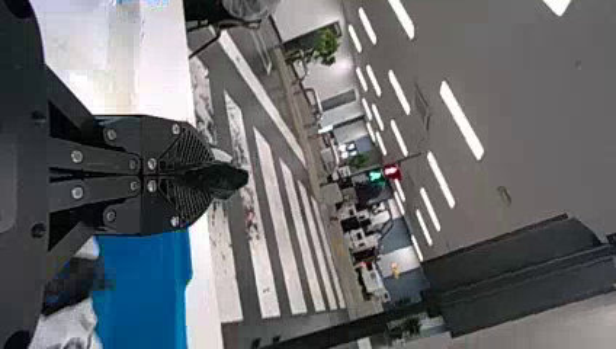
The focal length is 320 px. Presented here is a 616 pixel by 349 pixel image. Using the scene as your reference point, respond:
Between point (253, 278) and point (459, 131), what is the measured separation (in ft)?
12.471

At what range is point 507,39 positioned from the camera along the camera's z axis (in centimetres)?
291.7

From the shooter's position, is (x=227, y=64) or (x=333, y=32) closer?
(x=227, y=64)

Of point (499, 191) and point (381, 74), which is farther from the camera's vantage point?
point (381, 74)

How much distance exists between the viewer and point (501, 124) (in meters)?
3.519

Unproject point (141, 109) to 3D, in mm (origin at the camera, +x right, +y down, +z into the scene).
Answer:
(-248, -92, 454)

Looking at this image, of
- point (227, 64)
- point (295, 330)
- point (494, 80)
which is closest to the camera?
point (295, 330)

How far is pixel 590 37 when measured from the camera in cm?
206.8

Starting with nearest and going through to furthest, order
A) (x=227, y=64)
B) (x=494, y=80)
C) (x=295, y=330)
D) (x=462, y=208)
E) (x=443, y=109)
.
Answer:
(x=295, y=330), (x=494, y=80), (x=227, y=64), (x=443, y=109), (x=462, y=208)

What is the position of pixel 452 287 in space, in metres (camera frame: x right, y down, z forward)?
(0.614, 0.502, 1.379)

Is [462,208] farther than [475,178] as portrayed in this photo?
Yes

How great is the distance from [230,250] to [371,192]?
6271 mm

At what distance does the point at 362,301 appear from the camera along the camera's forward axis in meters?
6.785

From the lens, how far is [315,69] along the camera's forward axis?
7970 mm

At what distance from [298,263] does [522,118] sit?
2.883m

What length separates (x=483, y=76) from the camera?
357.3cm

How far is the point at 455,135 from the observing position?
4.967 metres

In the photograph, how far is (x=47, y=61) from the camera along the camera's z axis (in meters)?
0.320

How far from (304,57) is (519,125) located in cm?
570.7

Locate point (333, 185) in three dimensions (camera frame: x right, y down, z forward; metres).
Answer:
(0.465, 0.281, 7.187)

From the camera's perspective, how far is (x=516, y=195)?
3.727 metres

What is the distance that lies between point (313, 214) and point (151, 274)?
18.932 feet

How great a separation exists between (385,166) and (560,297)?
5.820 m
